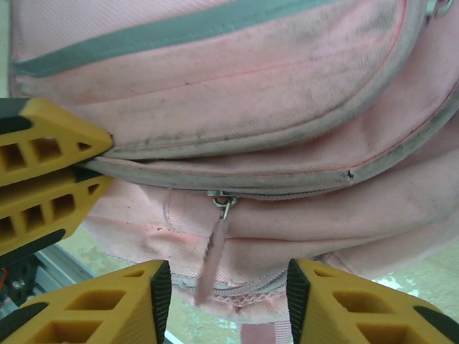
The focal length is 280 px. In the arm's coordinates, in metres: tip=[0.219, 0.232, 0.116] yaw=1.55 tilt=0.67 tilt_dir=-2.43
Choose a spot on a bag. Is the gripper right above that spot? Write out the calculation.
Bag: at (305, 112)
Spot straight below the gripper: (261, 251)
Offset right in the image ≈ 0.022 m
Offset up in the image ≈ 0.053 m
Image right, in the arm's axes = (cos(yaw), sin(yaw)) = (cos(1.55), sin(1.55)) = (0.021, 1.000)
Image up, in the arm's axes = (-sin(yaw), cos(yaw)) = (-1.000, 0.021)
Move = offset right · image right + offset up · image up = 0.022 · (0.021, 1.000) + 0.053 · (-1.000, 0.021) = (-0.053, 0.023) m
New position = tip + move = (0.219, 0.232) + (-0.053, 0.023) = (0.166, 0.255) m
Length of the move = √((-0.053)² + 0.023²) = 0.058 m
Lined up (within 0.02 m)? 0.058 ≥ 0.02, so no
